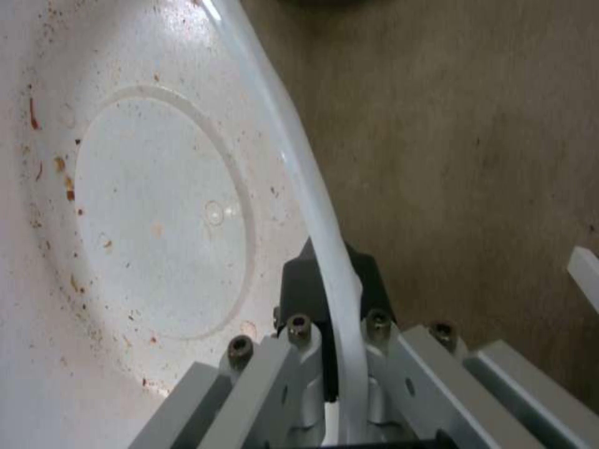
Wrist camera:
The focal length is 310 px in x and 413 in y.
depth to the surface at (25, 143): 15.7 cm
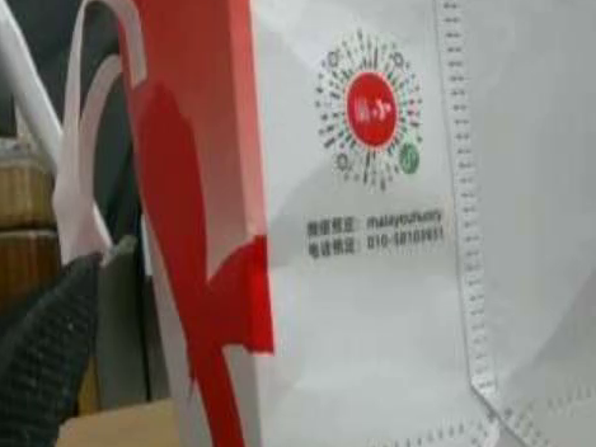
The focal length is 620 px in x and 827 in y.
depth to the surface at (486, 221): 25.8 cm
